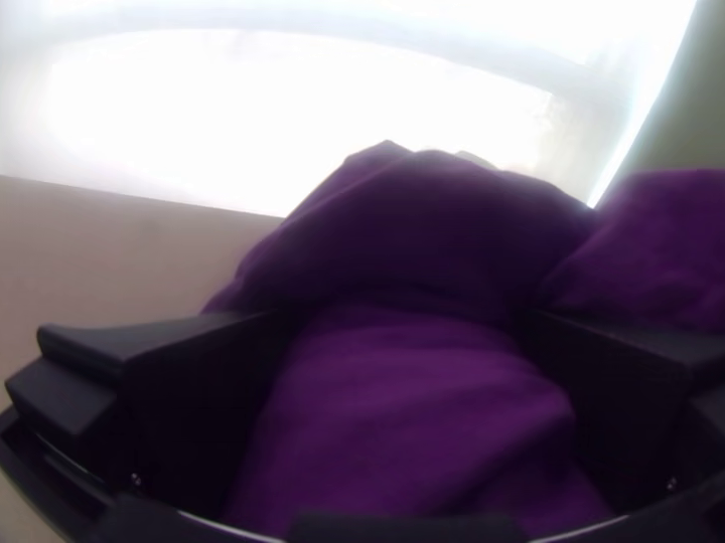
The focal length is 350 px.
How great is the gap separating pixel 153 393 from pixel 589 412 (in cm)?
8.9

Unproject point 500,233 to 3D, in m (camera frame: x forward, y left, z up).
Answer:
(0.088, -0.037, 0.010)

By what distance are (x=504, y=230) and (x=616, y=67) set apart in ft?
1.611

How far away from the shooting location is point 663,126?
33.9 centimetres

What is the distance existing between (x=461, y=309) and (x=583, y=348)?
0.117ft

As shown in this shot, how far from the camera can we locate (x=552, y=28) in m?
0.310

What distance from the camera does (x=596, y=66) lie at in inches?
13.33

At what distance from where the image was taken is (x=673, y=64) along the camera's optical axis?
0.920ft

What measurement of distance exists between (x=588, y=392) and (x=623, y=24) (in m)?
0.514

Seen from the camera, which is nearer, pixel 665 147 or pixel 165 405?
pixel 165 405

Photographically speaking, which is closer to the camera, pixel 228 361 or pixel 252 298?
pixel 228 361

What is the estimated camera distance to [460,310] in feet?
0.299

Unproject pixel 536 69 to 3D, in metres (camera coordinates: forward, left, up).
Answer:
(0.358, -0.225, 0.265)

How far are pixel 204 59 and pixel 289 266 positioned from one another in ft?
1.315

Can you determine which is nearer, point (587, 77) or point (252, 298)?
point (252, 298)

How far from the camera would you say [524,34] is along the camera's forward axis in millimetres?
324

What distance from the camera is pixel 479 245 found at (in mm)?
89

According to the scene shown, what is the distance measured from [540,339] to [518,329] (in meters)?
0.012

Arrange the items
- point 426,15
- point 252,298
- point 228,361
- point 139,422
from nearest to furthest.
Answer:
point 139,422 < point 228,361 < point 252,298 < point 426,15

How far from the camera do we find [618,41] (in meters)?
0.299

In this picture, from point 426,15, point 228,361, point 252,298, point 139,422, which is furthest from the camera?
point 426,15

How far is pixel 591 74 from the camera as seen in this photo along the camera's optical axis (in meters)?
0.350

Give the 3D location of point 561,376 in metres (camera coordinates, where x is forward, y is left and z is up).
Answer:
(0.072, -0.047, -0.027)
